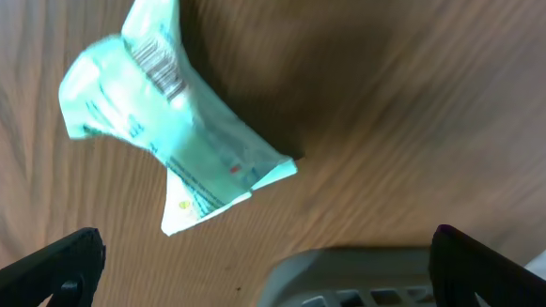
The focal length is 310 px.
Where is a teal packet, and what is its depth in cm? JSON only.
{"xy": [137, 97], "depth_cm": 11.1}
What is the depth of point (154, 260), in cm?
23.9
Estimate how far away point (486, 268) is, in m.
0.068
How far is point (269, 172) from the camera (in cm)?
16.9
